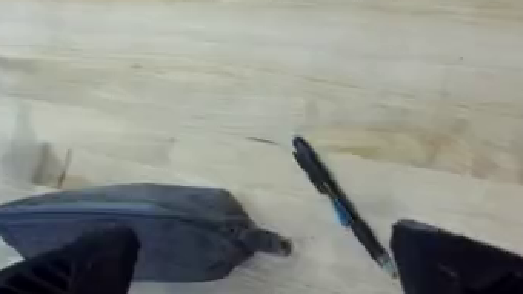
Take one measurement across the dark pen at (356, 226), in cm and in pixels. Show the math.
Actual span ≈ 14.3 cm
Opposite edges: (294, 140), (392, 276)
Apparent span = √((392 - 294)² + (276 - 140)²) = 168 px
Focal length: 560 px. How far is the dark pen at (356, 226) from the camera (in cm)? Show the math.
Depth = focal length × actual span / apparent span = 560 × 14.3 / 168 = 47.7 cm
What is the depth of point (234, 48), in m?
0.55
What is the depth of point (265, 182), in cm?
50.0
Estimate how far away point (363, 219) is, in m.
0.46
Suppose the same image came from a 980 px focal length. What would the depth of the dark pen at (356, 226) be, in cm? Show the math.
Depth = focal length × actual span / apparent span = 980 × 14.3 / 168 = 83.4 cm
